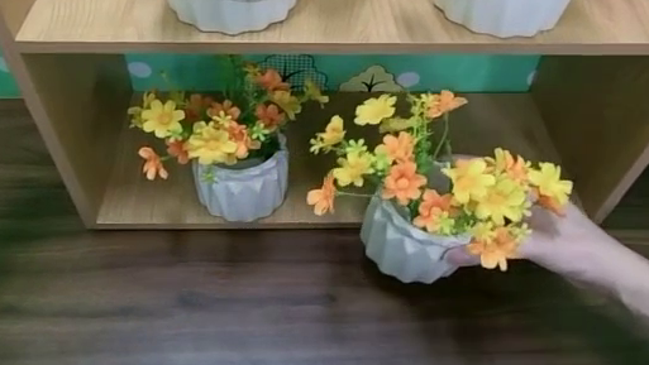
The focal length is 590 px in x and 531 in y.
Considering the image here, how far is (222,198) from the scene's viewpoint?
0.544m

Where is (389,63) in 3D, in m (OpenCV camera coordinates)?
(0.076, -0.155, 0.677)

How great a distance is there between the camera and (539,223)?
45.2cm

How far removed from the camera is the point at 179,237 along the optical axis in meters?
0.580

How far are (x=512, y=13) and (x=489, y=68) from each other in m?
0.338

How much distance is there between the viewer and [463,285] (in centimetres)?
55.3

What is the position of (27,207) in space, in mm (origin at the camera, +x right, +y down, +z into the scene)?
(-299, 28, 594)

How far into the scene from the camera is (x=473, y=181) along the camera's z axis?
1.254 ft

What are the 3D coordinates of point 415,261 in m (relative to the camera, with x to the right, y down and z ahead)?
(0.069, 0.066, 0.477)

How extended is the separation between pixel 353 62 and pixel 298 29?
29.0 centimetres

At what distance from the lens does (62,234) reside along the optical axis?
0.579 metres

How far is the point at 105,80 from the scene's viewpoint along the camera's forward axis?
1.917ft

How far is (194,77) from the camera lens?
660mm

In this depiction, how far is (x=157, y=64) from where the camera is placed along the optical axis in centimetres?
64.2
